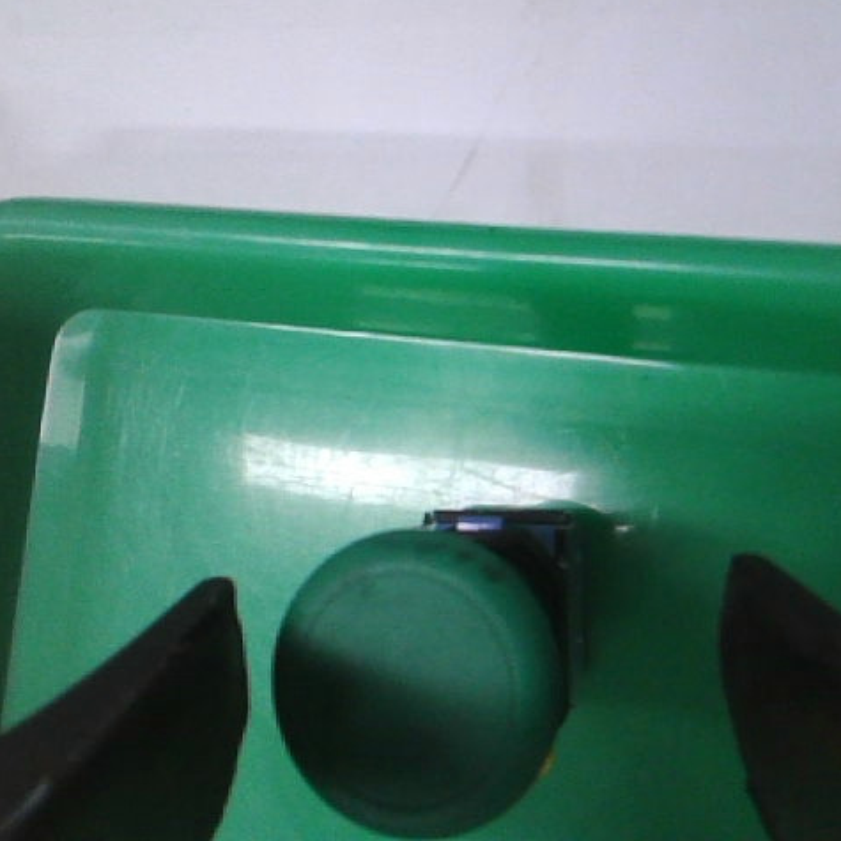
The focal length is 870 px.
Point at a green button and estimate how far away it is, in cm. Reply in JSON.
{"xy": [420, 680], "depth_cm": 11.1}
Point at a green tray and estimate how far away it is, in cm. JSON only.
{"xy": [262, 388], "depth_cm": 20.5}
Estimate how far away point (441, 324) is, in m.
0.190
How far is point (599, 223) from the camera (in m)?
0.191
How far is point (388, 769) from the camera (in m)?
0.110
